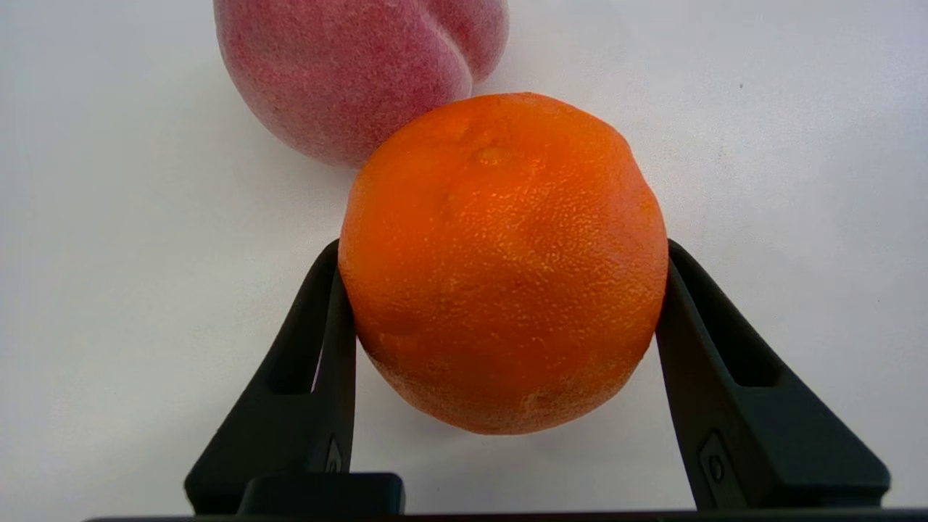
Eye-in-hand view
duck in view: no
peach position in the image: 355,69
